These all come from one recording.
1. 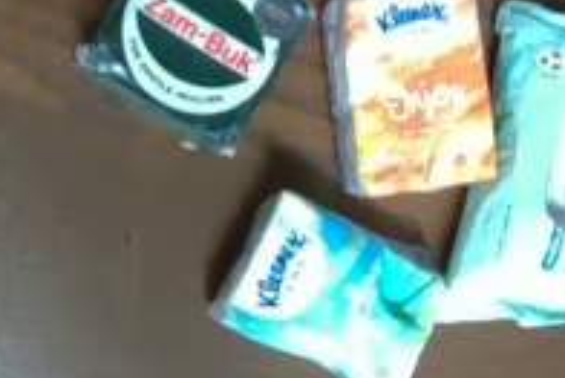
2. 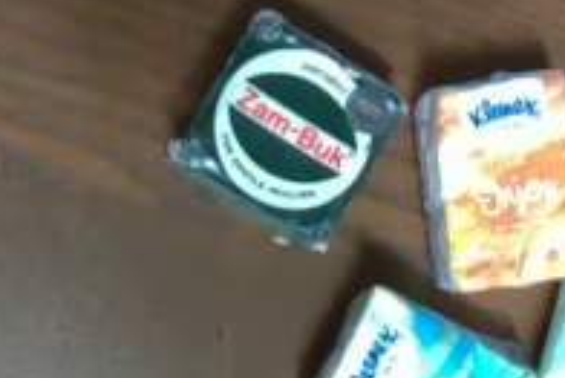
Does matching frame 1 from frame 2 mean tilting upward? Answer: No
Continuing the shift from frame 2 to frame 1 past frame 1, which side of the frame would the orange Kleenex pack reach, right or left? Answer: Left
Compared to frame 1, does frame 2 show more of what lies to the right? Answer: No
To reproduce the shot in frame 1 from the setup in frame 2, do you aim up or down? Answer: Down
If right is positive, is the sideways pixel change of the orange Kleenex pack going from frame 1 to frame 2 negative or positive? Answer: Positive
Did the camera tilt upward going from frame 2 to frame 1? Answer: No
